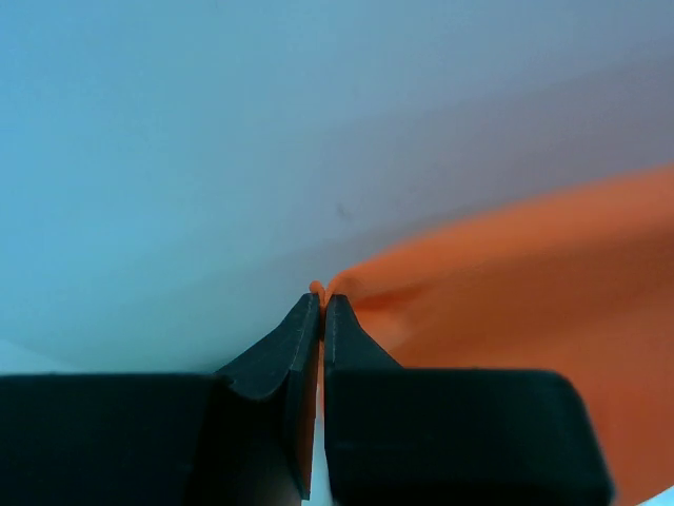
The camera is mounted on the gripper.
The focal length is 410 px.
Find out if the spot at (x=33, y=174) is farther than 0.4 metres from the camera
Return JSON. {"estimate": false}
